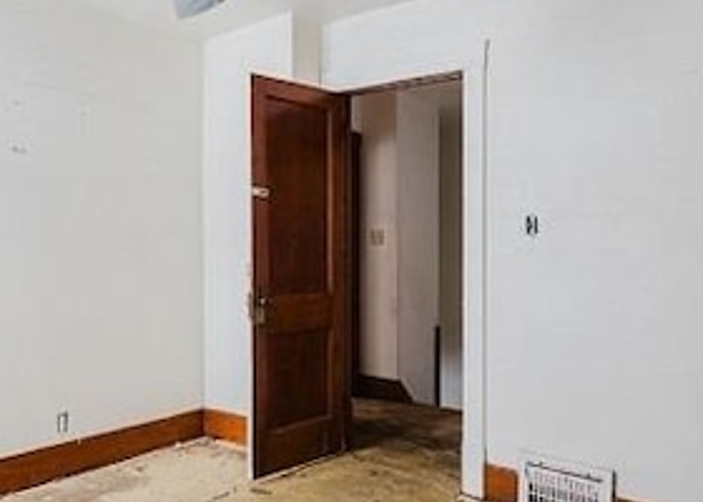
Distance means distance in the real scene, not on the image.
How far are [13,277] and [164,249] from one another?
113cm

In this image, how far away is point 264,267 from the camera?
379 centimetres

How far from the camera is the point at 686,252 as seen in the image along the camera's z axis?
10.6ft

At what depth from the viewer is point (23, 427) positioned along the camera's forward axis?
133 inches

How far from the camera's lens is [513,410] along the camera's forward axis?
11.9ft

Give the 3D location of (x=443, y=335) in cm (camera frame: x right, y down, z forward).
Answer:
(82, 85, 692)

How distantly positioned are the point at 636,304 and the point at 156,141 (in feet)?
9.49

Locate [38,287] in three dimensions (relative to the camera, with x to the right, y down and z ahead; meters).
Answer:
(-1.80, 0.21, 3.51)

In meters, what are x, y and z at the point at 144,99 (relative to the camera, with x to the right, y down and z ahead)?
(-1.38, -1.00, 4.20)

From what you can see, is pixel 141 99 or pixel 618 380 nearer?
pixel 618 380

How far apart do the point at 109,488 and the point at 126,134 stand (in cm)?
215

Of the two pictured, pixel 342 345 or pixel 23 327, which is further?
pixel 342 345

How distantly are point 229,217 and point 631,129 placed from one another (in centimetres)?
241

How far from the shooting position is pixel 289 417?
399cm

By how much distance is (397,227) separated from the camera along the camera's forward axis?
621 centimetres

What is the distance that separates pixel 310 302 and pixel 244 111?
54.7 inches

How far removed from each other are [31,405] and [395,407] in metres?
3.26

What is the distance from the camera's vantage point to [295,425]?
13.1ft

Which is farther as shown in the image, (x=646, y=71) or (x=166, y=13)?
(x=166, y=13)

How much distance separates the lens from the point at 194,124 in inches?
181

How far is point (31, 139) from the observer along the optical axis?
349cm
